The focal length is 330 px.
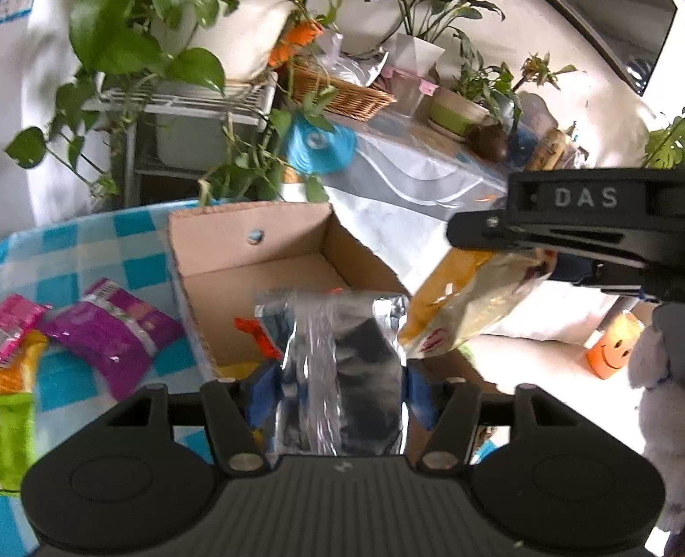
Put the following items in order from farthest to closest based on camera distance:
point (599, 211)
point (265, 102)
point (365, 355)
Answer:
1. point (265, 102)
2. point (365, 355)
3. point (599, 211)

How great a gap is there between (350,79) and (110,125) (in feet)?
1.191

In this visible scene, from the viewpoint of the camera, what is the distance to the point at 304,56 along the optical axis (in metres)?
0.436

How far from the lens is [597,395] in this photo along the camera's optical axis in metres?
0.858

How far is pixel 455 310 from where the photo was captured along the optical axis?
0.145 metres

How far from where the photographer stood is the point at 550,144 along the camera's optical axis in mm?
616

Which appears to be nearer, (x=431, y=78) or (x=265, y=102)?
(x=265, y=102)

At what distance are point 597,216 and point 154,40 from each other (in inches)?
14.24

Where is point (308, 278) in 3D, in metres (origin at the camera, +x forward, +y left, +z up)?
(0.366, 0.037, 0.000)

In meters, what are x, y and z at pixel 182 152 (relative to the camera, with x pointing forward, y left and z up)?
(0.563, 0.315, 0.250)

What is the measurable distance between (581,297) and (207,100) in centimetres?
110.4

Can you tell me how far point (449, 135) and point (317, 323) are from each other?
0.707 meters

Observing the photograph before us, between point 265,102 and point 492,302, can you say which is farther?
point 265,102

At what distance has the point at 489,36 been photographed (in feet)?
1.956

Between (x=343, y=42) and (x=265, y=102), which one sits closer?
(x=265, y=102)

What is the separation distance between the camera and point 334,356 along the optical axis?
0.408 feet

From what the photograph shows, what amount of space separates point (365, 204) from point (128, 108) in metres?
0.383

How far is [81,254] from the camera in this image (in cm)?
29.9

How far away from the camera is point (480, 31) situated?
0.587m

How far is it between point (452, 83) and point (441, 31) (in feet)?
0.512

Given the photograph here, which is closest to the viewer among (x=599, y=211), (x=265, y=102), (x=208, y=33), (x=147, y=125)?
(x=599, y=211)

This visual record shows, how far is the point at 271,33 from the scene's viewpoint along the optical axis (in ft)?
1.076

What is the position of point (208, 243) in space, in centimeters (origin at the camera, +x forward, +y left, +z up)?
(30.1, 12.9, 3.5)
